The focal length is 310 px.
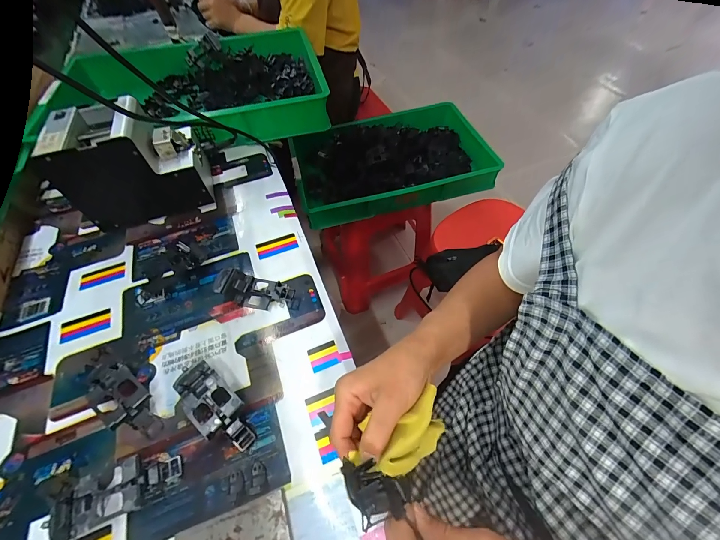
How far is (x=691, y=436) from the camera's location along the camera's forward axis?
0.558 ft

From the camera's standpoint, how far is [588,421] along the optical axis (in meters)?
0.217

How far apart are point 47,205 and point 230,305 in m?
0.428

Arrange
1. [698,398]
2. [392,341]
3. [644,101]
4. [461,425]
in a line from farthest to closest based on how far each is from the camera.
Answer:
[392,341] → [461,425] → [644,101] → [698,398]

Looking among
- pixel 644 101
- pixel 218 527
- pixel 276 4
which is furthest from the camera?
pixel 276 4

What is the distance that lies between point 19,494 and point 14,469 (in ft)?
0.094

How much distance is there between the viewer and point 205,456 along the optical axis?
0.328 m

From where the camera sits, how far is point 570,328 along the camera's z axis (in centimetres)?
23.2

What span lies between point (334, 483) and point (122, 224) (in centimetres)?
49.9

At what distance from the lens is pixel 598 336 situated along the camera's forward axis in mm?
211

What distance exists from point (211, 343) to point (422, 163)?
74.0cm

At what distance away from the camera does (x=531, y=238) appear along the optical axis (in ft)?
0.957

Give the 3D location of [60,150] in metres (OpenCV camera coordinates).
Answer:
(-0.381, -0.153, 0.396)

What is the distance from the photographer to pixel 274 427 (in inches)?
13.38

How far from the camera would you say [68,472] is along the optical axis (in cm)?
32.3

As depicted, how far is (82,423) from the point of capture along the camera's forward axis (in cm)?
34.9

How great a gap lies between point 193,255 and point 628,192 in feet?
1.572

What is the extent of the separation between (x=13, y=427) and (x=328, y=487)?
0.363m

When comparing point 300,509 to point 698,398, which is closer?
point 698,398

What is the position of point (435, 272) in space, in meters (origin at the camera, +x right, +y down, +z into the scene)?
(0.174, 0.006, 0.714)

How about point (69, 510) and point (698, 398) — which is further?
point (69, 510)

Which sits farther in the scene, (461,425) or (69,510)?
(461,425)

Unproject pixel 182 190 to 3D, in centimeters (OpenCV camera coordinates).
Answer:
(-28.4, -12.8, 49.6)
